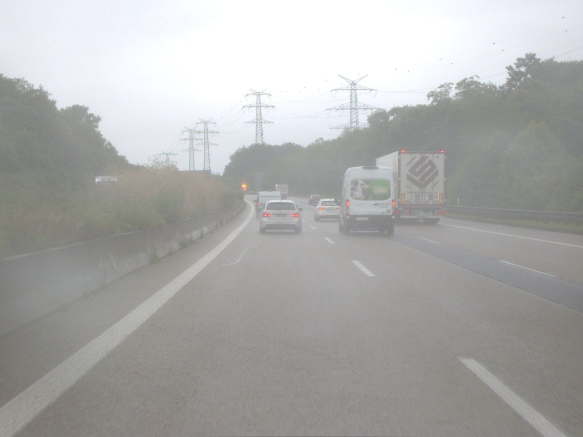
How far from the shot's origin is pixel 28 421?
27.7 feet

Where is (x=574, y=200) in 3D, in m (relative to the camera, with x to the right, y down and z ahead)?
(15.64, -1.01, 68.78)

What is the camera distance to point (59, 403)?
30.2ft

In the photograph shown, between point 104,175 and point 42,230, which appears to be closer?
point 42,230

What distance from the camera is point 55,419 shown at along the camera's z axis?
857 cm

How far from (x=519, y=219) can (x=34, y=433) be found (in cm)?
5894

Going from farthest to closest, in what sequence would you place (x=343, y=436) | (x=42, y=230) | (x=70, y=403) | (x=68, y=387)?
(x=42, y=230) > (x=68, y=387) > (x=70, y=403) > (x=343, y=436)

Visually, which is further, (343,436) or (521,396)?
(521,396)

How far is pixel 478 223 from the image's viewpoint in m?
66.0

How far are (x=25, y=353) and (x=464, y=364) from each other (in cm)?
416

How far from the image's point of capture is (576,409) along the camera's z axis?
29.6 ft

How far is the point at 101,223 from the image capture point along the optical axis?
20789mm

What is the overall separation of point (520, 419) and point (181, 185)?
3235cm

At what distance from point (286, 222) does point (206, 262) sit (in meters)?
22.4

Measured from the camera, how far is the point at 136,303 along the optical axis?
1761 cm

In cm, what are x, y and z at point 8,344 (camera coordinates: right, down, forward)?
(-286, 126, 1264)

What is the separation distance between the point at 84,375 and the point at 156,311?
6.00 metres

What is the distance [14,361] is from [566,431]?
216 inches

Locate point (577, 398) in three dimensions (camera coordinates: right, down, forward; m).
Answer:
(2.20, 1.37, 9.58)

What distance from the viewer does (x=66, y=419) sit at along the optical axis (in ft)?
28.2

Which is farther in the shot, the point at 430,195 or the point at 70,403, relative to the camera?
the point at 430,195

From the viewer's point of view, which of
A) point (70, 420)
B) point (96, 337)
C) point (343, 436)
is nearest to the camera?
point (343, 436)

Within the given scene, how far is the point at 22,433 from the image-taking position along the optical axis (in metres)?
7.99
